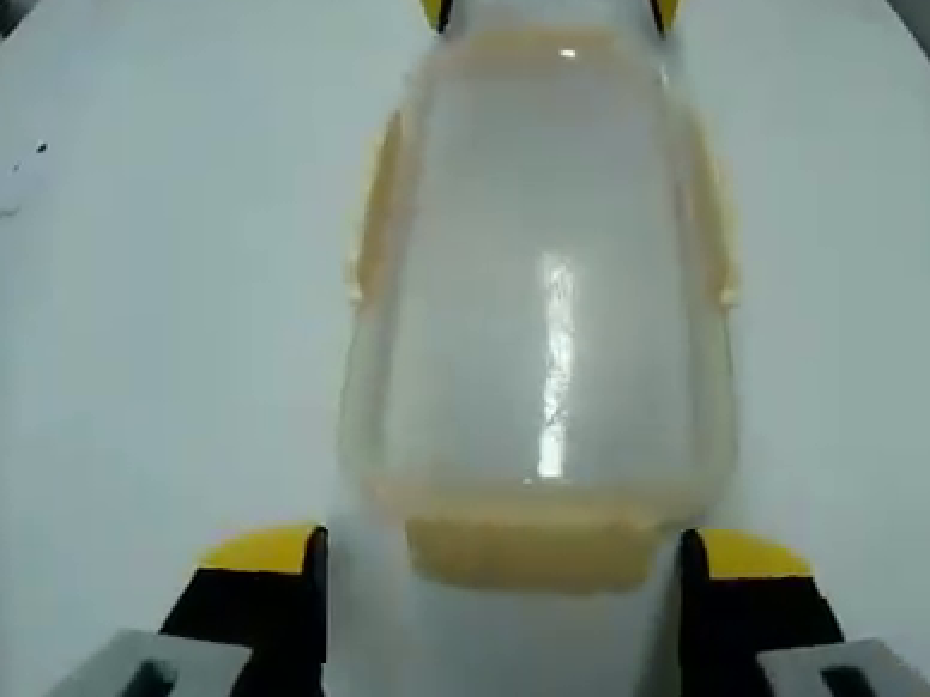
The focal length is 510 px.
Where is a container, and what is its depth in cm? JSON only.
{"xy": [542, 410], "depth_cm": 14.1}
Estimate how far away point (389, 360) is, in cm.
15.1
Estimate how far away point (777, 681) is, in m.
0.050
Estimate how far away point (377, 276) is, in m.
0.163
